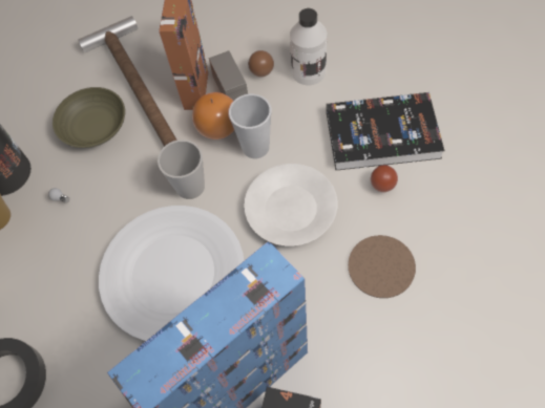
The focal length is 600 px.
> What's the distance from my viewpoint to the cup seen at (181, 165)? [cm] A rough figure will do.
About 96 cm
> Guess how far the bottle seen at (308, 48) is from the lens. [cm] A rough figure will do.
About 97 cm
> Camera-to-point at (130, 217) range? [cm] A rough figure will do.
About 95 cm
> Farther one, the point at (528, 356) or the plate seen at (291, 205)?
The plate seen at (291, 205)
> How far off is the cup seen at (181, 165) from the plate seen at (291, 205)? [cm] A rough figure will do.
About 19 cm
